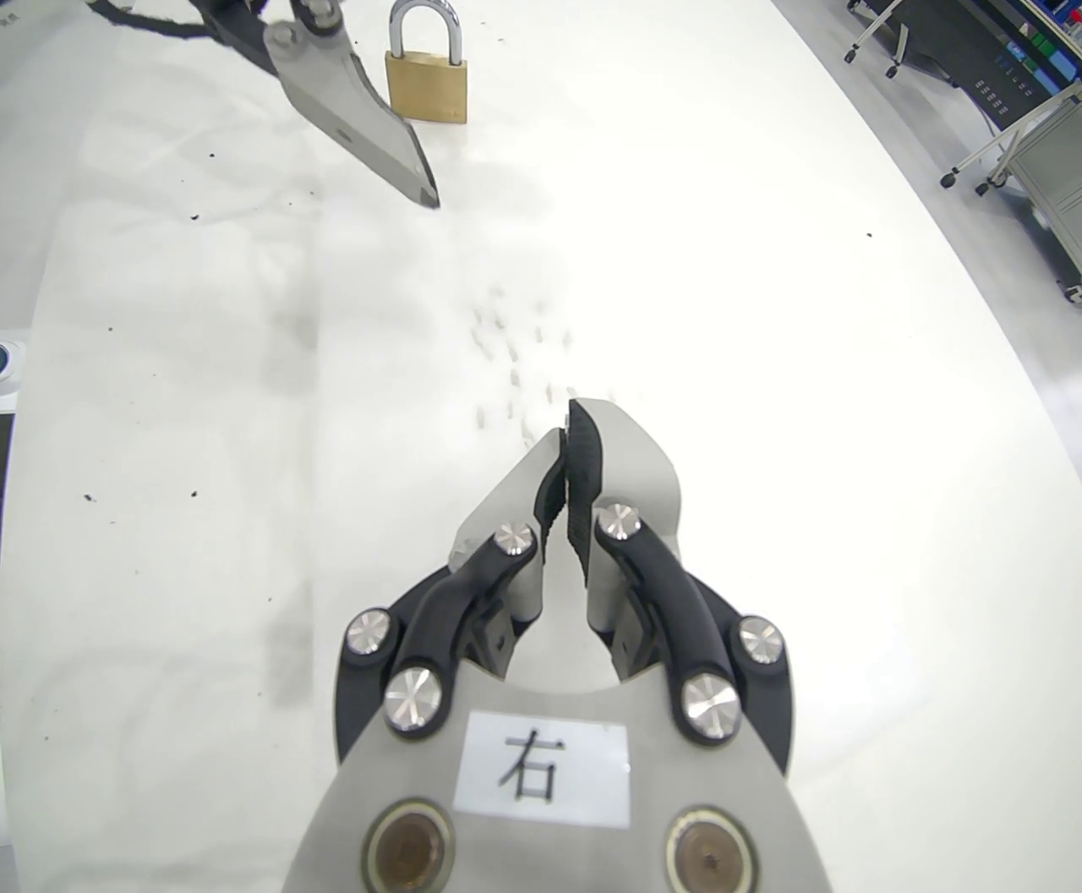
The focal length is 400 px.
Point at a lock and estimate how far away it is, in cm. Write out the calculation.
Location: (428, 86)
Endpoints: (385, 62), (466, 62)
Span in pixels = 466 - 385 = 81 px
Actual span ≈ 4.5 cm
Depth = focal length × actual span / span in pixels = 400 × 4.5 / 81 = 22.2 cm
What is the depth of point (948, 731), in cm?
17.1
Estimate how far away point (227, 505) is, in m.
0.148
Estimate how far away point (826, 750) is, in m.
0.158
